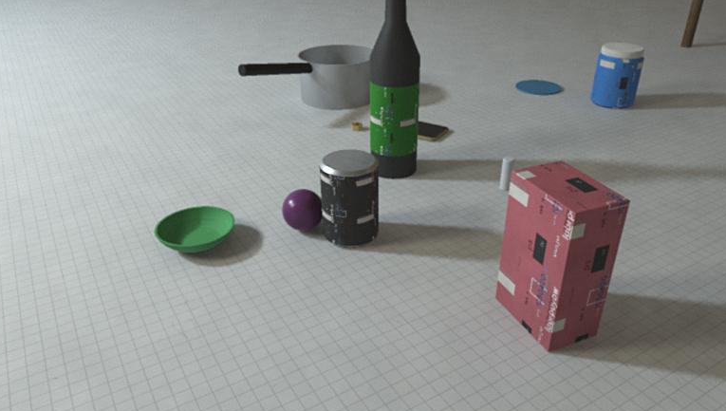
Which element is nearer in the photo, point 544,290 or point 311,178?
point 544,290

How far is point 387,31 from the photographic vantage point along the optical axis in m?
0.821

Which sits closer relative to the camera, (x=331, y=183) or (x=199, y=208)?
(x=331, y=183)

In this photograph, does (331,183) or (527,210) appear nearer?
(527,210)

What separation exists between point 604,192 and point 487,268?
207mm

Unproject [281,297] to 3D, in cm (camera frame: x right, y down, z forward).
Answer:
(-9.3, 10.5, 65.3)

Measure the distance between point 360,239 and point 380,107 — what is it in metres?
0.233

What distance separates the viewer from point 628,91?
1.162 m

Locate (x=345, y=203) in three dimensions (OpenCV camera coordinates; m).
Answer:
(-0.021, -0.002, 0.704)

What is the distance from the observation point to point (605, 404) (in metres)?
0.511

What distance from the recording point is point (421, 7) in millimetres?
2197

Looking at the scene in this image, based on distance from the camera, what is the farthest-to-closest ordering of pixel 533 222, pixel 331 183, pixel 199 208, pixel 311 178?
pixel 311 178
pixel 199 208
pixel 331 183
pixel 533 222

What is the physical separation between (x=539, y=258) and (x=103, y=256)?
1.745ft

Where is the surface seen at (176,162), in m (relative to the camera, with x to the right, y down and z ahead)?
(-0.318, -0.072, 0.977)

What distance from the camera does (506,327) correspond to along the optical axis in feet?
1.976

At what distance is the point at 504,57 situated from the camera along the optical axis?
5.083 feet

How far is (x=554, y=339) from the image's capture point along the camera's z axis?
56.3 centimetres

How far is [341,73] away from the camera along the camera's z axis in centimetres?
115.9

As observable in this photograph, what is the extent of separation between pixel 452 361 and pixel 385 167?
0.409 m

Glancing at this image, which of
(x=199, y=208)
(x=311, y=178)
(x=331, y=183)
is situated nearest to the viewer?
(x=331, y=183)

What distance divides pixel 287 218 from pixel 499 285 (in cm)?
28.9

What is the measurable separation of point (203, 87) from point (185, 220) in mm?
644

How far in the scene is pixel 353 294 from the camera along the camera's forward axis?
2.151ft
